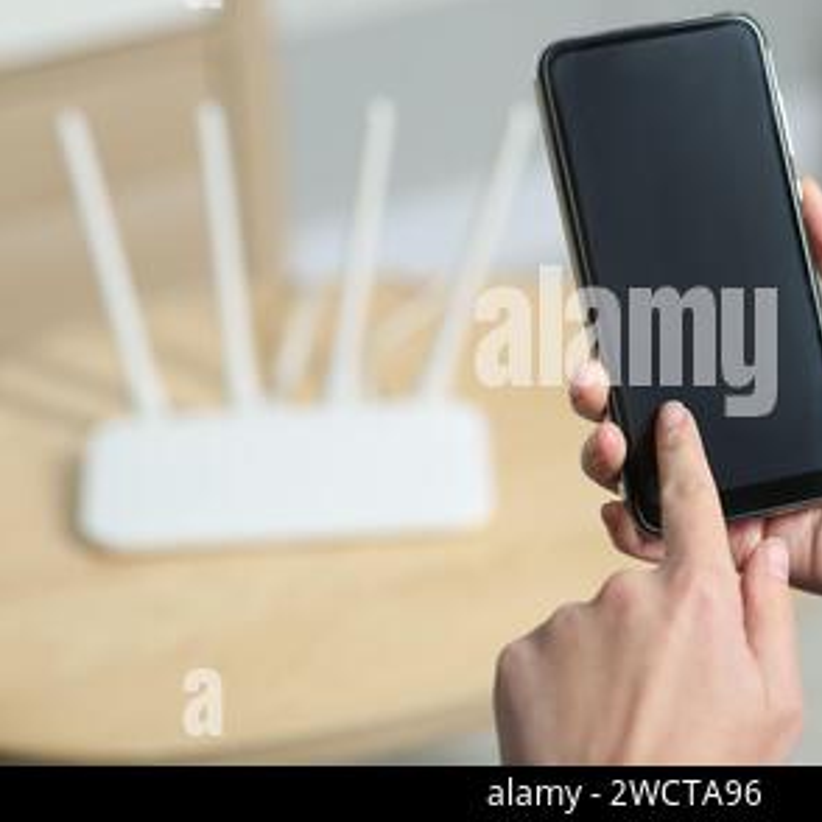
| the phone frame span | 17 cm. |
| max dimension of the smartphone | 17 cm. |
| the white wi-fi router breadth | 23 cm. |
| object width the phone frame | 8 cm. |
| gripper opening for the smartphone | 8 cm. |
| the router base maximum length | 18 cm. |
